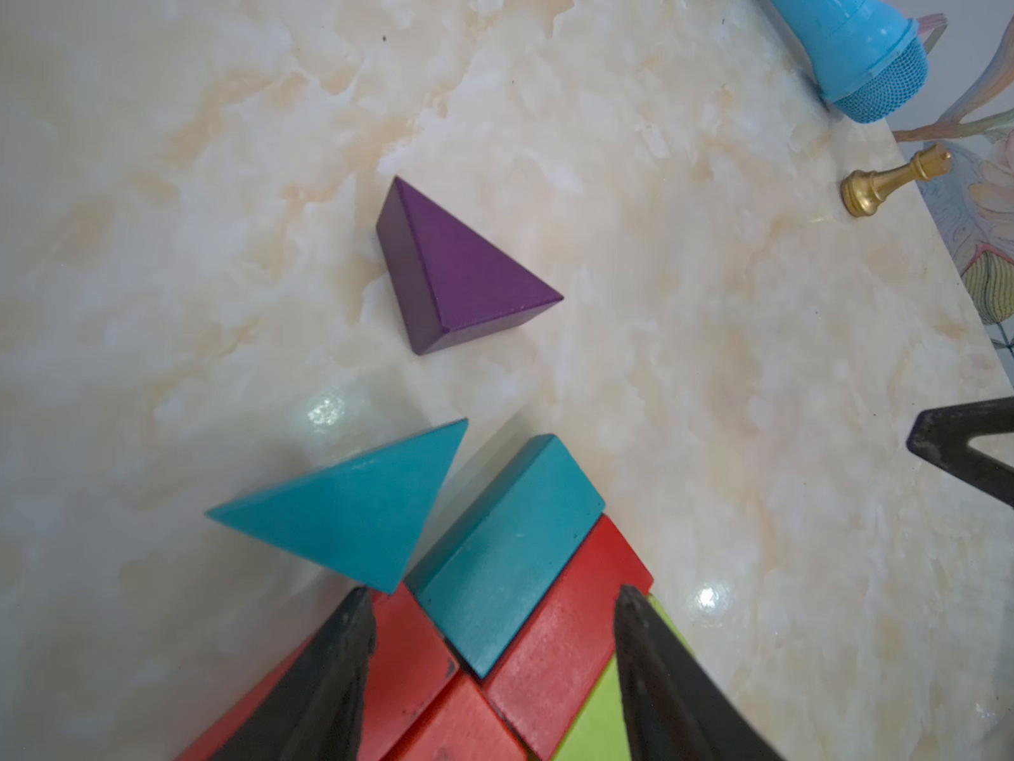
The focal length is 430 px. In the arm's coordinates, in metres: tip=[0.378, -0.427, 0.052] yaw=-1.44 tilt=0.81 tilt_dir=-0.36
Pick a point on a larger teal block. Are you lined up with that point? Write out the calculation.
Larger teal block: pixel (479, 582)
Where the gripper would land if lowered straight down: (460, 589)
Error right in the image ≈ 0.006 m
Error up in the image ≈ 0.000 m
Image right, in the arm's axes = (cos(yaw), sin(yaw)) = (cos(-1.44), sin(-1.44)) = (0.130, -0.991)
Image up, in the arm's axes = (-sin(yaw), cos(yaw)) = (0.991, 0.130)
Move = error right · image right + error up · image up = 0.006 · (0.130, -0.991) + 0.000 · (0.991, 0.130) = (0.001, -0.006) m
Target = tip + move = (0.378, -0.427) + (0.001, -0.006) = (0.379, -0.433) m
Length of the move = √(0.001² + (-0.006)²) = 0.006 m
Lined up (within 0.02 m)? 0.006 < 0.02, so yes
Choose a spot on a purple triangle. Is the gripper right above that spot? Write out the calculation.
Purple triangle: pixel (466, 292)
Where the gripper would land if lowered straight down: (460, 589)
Error right in the image ≈ -0.006 m
Error up in the image ≈ 0.072 m
Image right, in the arm's axes = (cos(yaw), sin(yaw)) = (cos(-1.44), sin(-1.44)) = (0.130, -0.991)
Image up, in the arm's axes = (-sin(yaw), cos(yaw)) = (0.991, 0.130)
Move = error right · image right + error up · image up = -0.006 · (0.130, -0.991) + 0.072 · (0.991, 0.130) = (0.071, 0.015) m
Target = tip + move = (0.378, -0.427) + (0.071, 0.015) = (0.449, -0.412) m
Length of the move = √(0.071² + 0.015²) = 0.073 m
Lined up (within 0.02 m)? 0.073 ≥ 0.02, so no
